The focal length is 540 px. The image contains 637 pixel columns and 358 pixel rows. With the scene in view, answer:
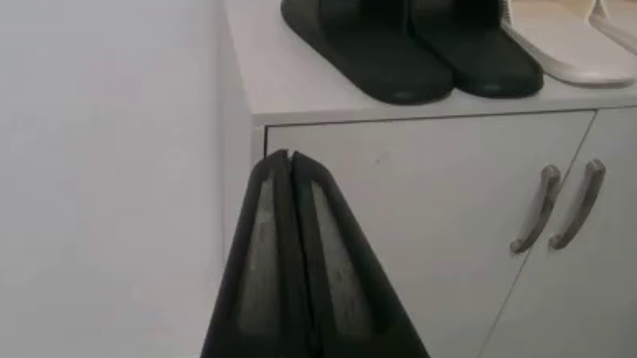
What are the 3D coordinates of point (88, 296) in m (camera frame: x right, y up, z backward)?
(-0.302, -0.153, -0.666)

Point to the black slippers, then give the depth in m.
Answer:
(413, 30), 0.384 m

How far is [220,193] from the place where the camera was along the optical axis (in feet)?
2.025

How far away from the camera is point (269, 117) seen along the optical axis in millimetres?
298

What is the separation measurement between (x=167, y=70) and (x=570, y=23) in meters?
0.346

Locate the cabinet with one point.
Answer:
(382,235)

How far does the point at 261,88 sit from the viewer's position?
1.043 ft

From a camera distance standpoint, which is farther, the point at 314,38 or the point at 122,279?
the point at 122,279

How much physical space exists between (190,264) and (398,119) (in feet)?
1.427

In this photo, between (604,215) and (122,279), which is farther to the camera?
(122,279)

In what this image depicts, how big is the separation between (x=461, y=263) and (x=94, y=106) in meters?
0.374

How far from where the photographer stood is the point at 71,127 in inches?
20.83

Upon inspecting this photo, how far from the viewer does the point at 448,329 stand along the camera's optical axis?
1.569ft

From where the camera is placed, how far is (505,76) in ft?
1.106

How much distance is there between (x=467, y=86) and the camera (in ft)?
1.106

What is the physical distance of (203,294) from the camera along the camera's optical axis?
28.01 inches

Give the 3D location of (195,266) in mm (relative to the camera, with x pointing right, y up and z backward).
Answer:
(-161, -113, -680)

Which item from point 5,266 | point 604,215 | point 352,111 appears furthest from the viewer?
point 5,266

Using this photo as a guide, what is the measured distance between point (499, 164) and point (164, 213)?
39.3cm
